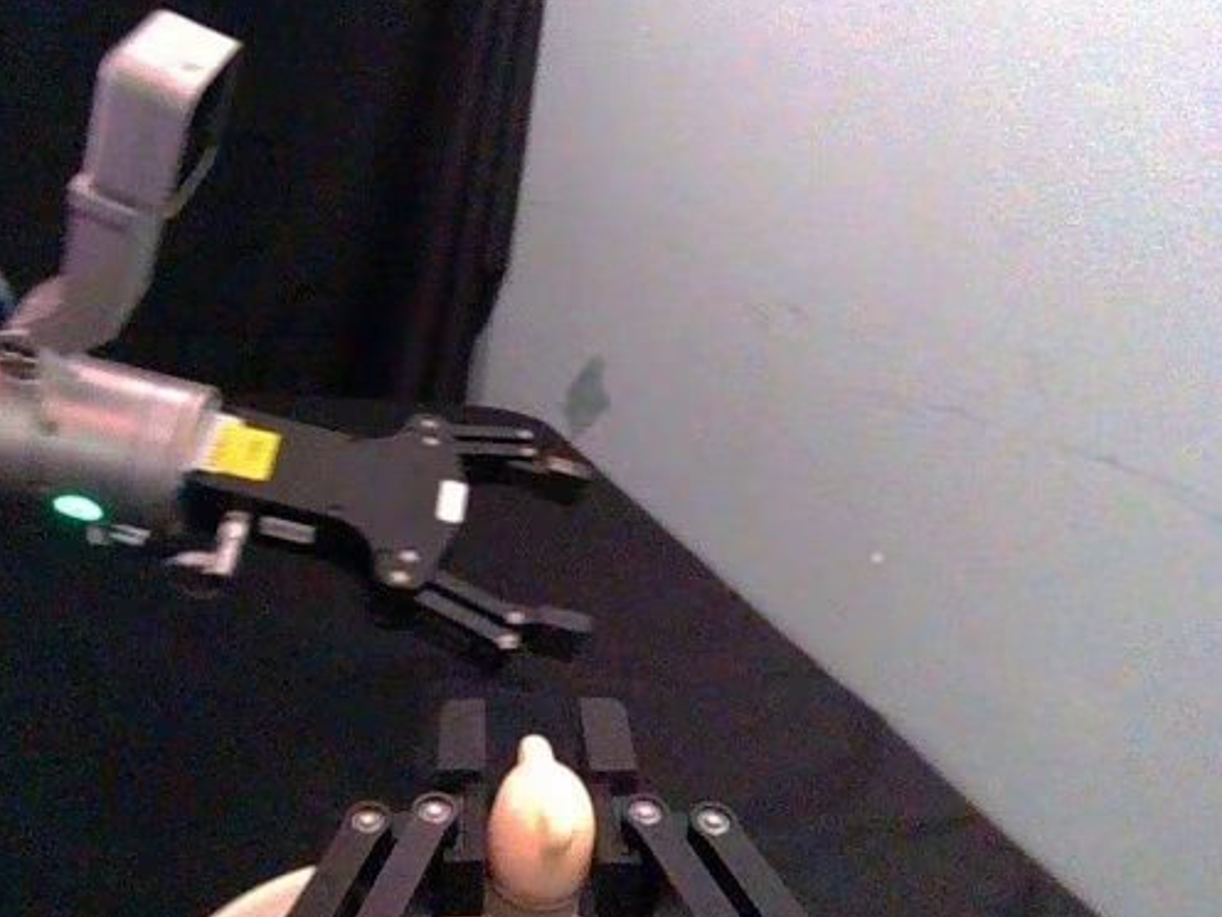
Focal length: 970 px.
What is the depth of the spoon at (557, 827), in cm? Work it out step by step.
Real span: about 1.6 cm
Edges: (488, 813), (595, 835)
Span in the image = sqrt((595 - 488)^2 + (835 - 813)^2) = 109 px
Distance = focal length * real span / span in the image = 970 * 1.6 / 109 = 14.2 cm
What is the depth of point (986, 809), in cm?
46.8
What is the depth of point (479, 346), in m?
1.027
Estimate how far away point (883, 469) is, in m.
0.535
